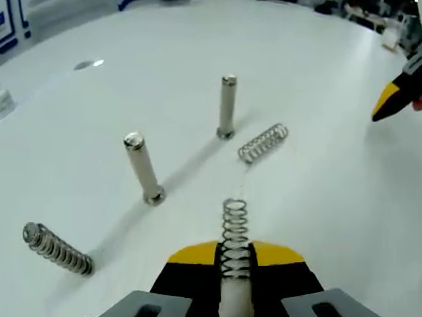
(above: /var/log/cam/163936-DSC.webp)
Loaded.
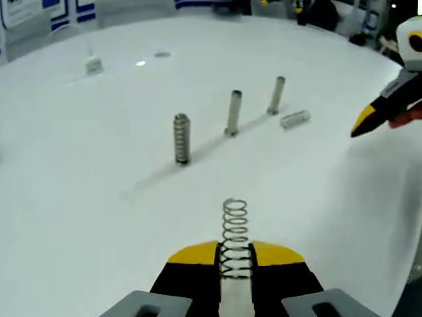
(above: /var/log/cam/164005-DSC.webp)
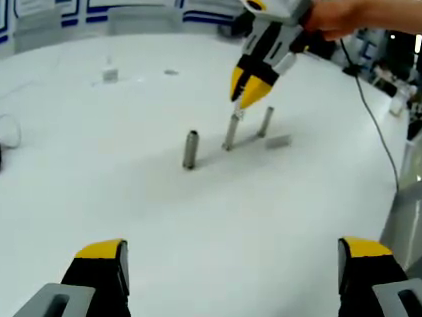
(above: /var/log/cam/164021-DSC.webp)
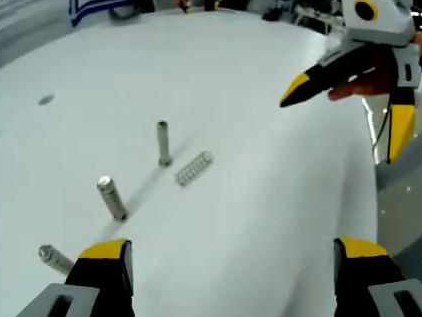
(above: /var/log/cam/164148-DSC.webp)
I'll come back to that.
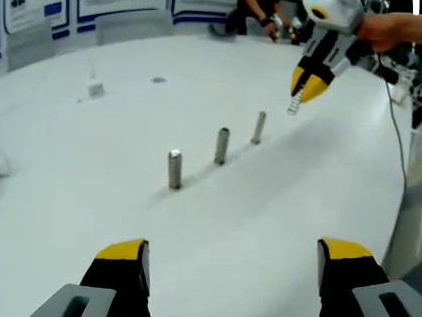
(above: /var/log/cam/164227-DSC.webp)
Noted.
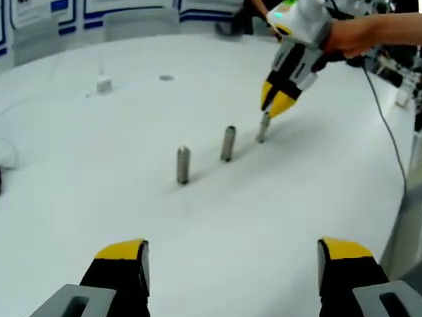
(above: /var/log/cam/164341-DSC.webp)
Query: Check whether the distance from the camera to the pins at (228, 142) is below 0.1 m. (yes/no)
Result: no
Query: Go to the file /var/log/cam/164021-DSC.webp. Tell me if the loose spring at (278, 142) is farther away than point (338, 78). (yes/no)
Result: no
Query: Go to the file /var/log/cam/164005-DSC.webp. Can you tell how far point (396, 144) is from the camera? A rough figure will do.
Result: approximately 0.27 m
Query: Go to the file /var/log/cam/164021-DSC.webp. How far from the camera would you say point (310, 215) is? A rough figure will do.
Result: approximately 0.25 m
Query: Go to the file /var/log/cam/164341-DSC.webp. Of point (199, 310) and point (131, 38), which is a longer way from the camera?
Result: point (131, 38)
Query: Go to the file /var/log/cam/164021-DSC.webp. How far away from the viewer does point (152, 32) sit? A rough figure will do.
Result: approximately 0.95 m
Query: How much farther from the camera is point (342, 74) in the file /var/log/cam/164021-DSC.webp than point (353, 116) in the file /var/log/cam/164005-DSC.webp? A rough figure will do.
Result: 0.86 m
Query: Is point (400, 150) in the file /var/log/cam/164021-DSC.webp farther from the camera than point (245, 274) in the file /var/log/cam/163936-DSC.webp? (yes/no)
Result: yes
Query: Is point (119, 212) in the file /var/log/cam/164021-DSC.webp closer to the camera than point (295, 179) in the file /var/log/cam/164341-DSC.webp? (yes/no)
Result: yes
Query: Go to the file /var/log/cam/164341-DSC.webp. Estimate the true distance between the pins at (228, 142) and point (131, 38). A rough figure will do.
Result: approximately 0.93 m
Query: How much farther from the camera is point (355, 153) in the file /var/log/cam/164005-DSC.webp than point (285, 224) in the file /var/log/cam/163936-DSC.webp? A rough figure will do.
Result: 0.11 m
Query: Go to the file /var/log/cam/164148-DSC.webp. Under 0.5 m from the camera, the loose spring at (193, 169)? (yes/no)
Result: yes
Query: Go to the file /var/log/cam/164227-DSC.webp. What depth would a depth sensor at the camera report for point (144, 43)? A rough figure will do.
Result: approximately 0.84 m
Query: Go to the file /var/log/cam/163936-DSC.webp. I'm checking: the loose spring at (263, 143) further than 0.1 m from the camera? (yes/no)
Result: yes
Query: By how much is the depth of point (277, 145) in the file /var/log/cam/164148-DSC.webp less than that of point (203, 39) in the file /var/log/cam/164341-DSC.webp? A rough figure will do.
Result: 0.68 m
